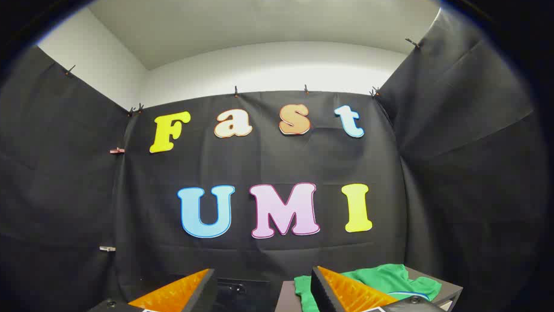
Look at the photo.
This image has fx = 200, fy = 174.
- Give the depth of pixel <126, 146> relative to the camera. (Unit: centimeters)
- approx. 111.0 centimeters
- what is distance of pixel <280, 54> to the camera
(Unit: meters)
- approx. 1.937 meters
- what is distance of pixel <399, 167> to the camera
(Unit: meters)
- approx. 1.109 meters
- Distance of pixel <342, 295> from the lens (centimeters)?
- approx. 8.4 centimeters
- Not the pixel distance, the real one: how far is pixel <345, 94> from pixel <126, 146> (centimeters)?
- approx. 168.5 centimeters
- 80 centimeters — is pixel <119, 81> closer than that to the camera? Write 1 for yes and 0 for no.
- 0
